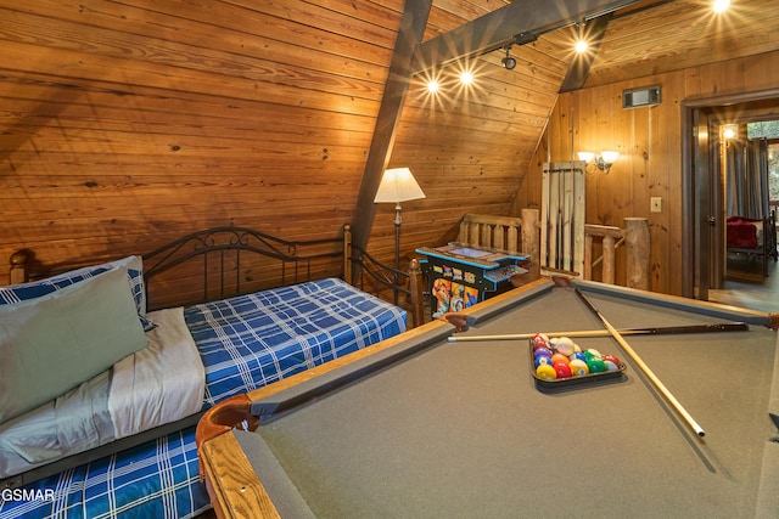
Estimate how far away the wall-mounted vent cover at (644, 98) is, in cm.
327.1
